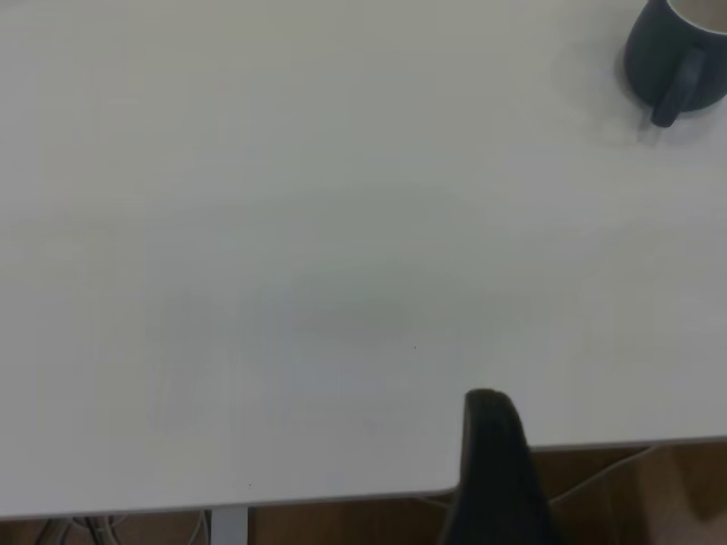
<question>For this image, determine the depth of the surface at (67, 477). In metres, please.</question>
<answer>Approx. 0.454 meters.</answer>
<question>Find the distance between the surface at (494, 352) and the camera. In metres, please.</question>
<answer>Approx. 0.488 meters.</answer>
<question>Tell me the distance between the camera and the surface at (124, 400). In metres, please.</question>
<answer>Approx. 0.475 meters.</answer>
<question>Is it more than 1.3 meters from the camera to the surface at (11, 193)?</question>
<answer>No.</answer>
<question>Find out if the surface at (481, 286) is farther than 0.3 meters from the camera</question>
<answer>Yes.</answer>
